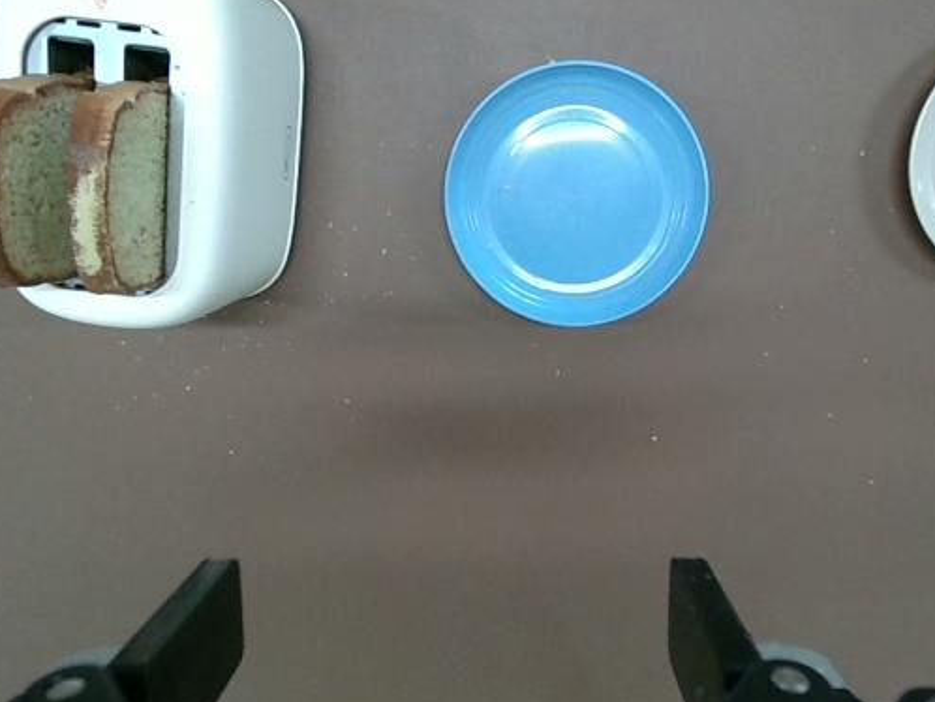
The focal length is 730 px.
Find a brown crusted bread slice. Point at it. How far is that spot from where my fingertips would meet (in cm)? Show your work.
Where the fingertips would meet: pixel (458, 573), depth ≈ 16.4 cm
Brown crusted bread slice: pixel (6, 160), depth ≈ 34.0 cm
Forward = object depth - fingertip depth = 34.0 - 16.4 = 17.6 cm
Right of the fingertips ≈ -22.5 cm
Down from the fingertips ≈ -12.8 cm
Distance = sqrt(forward^2 + right^2 + down^2) = sqrt(17.6^2 + (-22.5)^2 + (-12.8)^2) = 31.3 cm
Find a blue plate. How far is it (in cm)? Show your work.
Position in the image: (579, 183)
Edges: (482, 287), (670, 100)
Apparent size = sqrt((670 - 482)^2 + (287 - 100)^2) = 265 px
Actual size ≈ 19.6 cm
Depth = focal length * actual size / apparent size = 730 * 19.6 / 265 = 54.0 cm
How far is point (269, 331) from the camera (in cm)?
58.6
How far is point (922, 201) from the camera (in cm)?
55.1
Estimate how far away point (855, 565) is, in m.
0.63
